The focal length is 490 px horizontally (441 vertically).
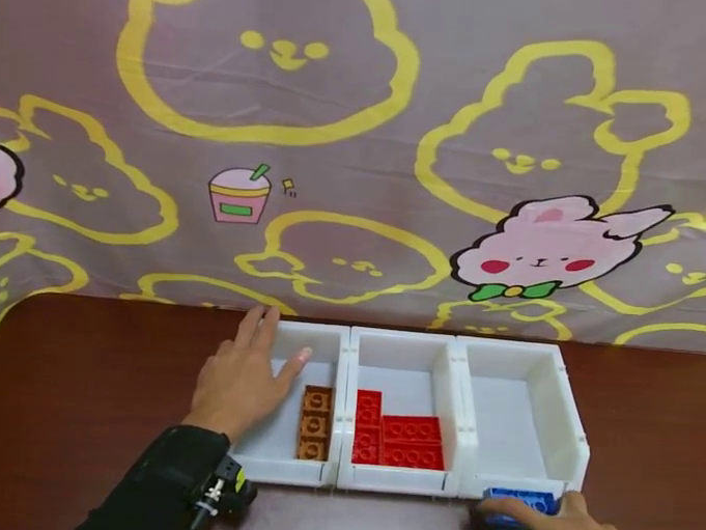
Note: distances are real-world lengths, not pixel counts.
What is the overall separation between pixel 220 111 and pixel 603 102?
0.925ft

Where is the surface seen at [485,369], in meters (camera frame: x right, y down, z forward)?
(0.154, 0.134, 0.570)

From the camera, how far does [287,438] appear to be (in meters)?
0.522

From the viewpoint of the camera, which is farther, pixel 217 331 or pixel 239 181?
pixel 217 331

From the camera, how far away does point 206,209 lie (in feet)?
1.553

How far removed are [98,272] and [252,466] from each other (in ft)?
1.056

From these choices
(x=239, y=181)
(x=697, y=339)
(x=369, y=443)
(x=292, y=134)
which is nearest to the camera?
(x=292, y=134)

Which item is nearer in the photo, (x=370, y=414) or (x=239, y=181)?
(x=239, y=181)

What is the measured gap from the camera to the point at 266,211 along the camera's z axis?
0.477 metres

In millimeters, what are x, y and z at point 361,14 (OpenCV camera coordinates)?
(6, -173, 320)

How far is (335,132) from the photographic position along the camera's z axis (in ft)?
1.300

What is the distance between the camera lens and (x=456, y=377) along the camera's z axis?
52.3 centimetres

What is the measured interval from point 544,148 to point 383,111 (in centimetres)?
13.4

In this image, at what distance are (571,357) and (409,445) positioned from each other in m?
0.313

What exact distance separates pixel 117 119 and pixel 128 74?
5.3 cm

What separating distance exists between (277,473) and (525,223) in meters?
0.360

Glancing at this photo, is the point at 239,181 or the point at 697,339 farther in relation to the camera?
the point at 697,339

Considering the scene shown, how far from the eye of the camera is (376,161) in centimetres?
42.0

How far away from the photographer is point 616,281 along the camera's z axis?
0.560 metres

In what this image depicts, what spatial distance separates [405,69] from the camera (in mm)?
349

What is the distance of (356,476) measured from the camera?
46.9 cm

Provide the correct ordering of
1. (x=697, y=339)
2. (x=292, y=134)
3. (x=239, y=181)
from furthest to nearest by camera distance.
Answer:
(x=697, y=339)
(x=239, y=181)
(x=292, y=134)

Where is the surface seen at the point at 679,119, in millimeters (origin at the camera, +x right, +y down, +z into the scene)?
(242, -119, 375)
